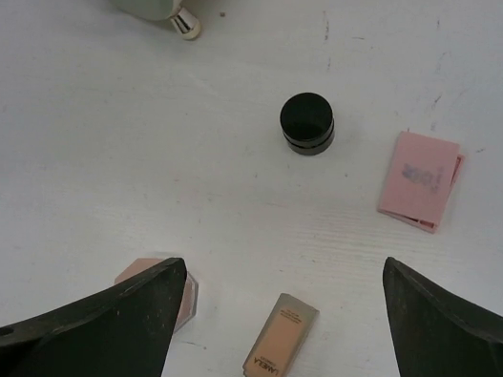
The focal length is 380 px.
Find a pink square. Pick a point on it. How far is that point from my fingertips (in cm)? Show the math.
Where the fingertips would meet: pixel (283, 268), depth ≈ 14.9 cm
Pink square: pixel (427, 163), depth ≈ 31.9 cm
Forward = object depth − fingertip depth = 31.9 − 14.9 = 17.0 cm
Right of the fingertips ≈ 11.6 cm
Down from the fingertips ≈ -7.1 cm
Straight-line distance = √(forward² + right² + down²) = √(17.0² + 11.6² + (-7.1)²) = 21.8 cm
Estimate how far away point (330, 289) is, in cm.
31.7
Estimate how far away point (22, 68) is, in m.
0.402
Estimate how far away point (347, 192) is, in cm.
33.1
